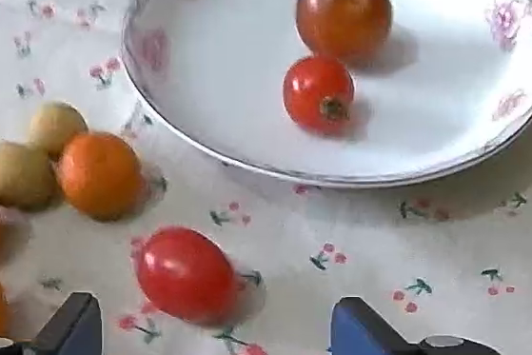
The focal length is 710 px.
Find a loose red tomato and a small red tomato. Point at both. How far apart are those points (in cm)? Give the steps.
Loose red tomato: at (187, 274), depth ≈ 22.4 cm
Small red tomato: at (317, 94), depth ≈ 27.5 cm
Gap in the image plane ≈ 7.8 cm
Depth gap = 27.5 − 22.4 = 5.1 cm
Total distance = √(gap in the image plane² + depth gap²) = √(7.8² + 5.1²) = 9.3 cm
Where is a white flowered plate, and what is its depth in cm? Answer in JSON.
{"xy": [214, 80], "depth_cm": 30.7}
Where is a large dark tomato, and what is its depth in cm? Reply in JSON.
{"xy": [343, 11], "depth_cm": 28.8}
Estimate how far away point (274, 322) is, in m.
0.235
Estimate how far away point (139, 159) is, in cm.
27.0
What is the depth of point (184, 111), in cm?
28.4
